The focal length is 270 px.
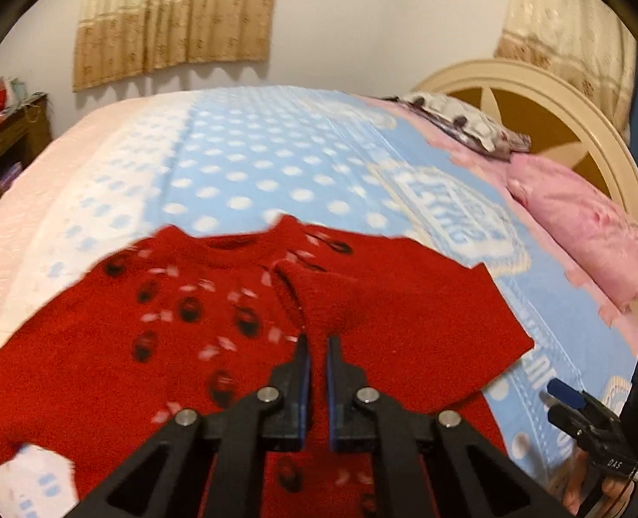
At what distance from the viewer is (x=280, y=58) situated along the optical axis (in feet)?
5.114

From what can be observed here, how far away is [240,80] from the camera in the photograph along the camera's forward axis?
160.3 centimetres

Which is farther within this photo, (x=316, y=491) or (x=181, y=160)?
(x=181, y=160)

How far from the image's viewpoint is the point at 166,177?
0.367 meters

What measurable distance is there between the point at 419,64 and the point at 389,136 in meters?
1.356

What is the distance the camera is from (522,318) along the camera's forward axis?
0.272 meters

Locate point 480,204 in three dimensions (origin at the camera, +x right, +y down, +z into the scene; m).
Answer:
(0.354, -0.126, 0.494)

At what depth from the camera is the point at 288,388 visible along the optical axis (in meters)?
0.079

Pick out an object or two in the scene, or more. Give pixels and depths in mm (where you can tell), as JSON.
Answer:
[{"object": "patterned pillow", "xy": [460, 120], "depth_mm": 885}, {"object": "blue dotted bedspread", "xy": [257, 164], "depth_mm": 429}, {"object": "pink pillow", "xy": [580, 224]}, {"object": "cream headboard", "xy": [554, 103]}, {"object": "small red knit sweater", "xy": [162, 353], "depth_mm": 179}]

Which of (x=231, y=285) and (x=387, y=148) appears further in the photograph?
(x=387, y=148)

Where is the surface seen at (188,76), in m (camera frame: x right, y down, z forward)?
(-0.950, -1.365, 1.429)

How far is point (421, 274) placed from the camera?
0.293 metres

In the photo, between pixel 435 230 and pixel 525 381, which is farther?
pixel 435 230

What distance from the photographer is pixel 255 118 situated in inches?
24.18

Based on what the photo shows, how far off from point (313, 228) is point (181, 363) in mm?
212

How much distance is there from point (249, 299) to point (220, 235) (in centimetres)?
8.3

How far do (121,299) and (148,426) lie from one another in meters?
0.127

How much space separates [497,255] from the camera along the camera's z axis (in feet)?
1.221
